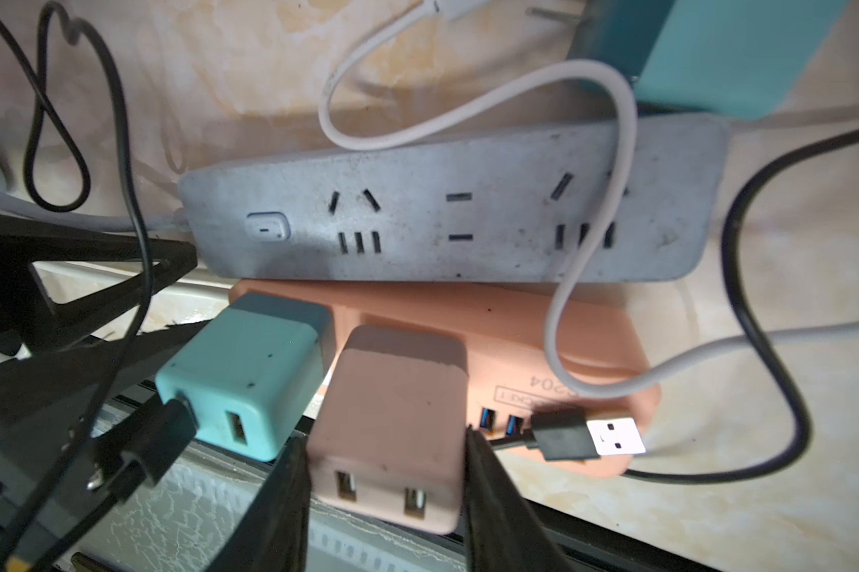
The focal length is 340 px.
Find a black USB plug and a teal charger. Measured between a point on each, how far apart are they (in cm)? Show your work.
Black USB plug: at (568, 436), depth ~ 11.5 cm
Teal charger: at (247, 373), depth ~ 10.8 cm
Gap in the image plane ~ 10.8 cm
Depth gap = 11.5 - 10.8 = 0.7 cm
Distance = sqrt(gap in the image plane**2 + depth gap**2) = sqrt(10.8**2 + 0.7**2) = 10.8 cm
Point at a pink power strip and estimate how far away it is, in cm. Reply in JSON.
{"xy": [494, 318], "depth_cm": 12.0}
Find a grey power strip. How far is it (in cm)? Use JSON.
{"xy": [473, 208], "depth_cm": 10.9}
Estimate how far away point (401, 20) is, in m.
0.115
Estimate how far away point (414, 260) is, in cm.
12.2
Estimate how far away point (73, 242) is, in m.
0.144
